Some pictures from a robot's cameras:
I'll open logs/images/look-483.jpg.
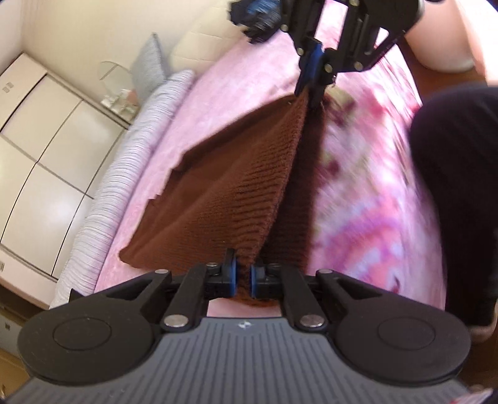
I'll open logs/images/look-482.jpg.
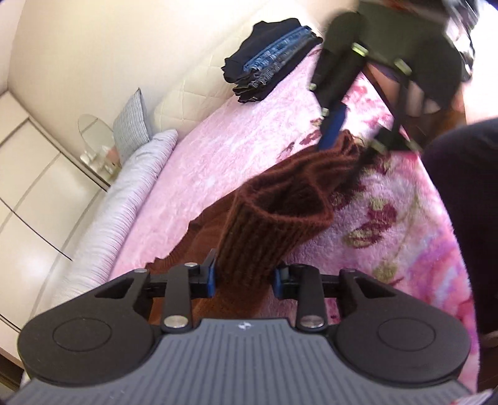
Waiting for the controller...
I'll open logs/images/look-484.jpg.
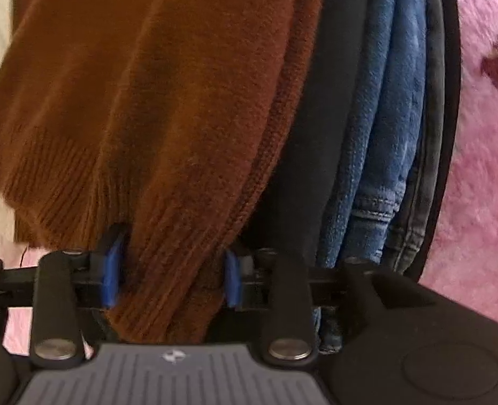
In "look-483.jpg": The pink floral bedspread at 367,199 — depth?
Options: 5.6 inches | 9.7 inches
5.6 inches
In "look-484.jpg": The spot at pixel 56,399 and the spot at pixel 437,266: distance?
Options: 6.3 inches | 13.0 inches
13.0 inches
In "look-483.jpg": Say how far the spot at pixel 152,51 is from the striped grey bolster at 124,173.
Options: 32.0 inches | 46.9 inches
32.0 inches
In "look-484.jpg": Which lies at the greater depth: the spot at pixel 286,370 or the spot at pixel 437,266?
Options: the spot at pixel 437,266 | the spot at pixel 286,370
the spot at pixel 437,266
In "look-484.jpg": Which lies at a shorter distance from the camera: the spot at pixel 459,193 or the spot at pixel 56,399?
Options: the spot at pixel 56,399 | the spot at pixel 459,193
the spot at pixel 56,399
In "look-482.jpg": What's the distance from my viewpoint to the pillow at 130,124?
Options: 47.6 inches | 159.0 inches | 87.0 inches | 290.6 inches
47.6 inches
